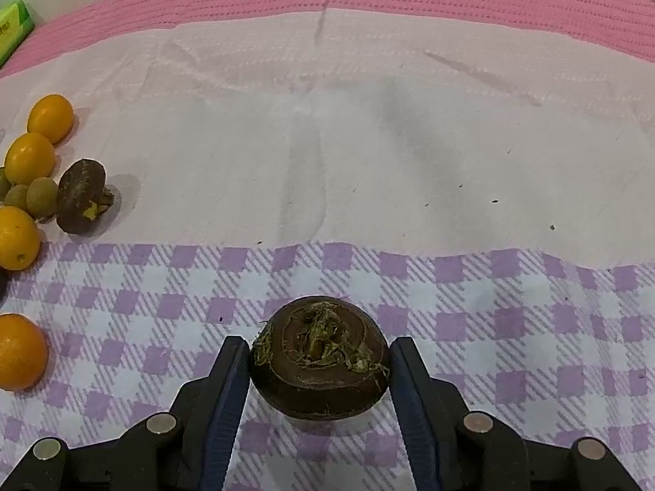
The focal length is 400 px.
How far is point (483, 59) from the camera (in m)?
0.251
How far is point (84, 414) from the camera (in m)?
0.147
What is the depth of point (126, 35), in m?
0.332
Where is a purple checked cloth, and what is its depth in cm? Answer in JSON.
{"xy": [586, 348], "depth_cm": 13.2}
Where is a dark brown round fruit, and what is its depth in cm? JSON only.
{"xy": [321, 353], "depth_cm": 10.1}
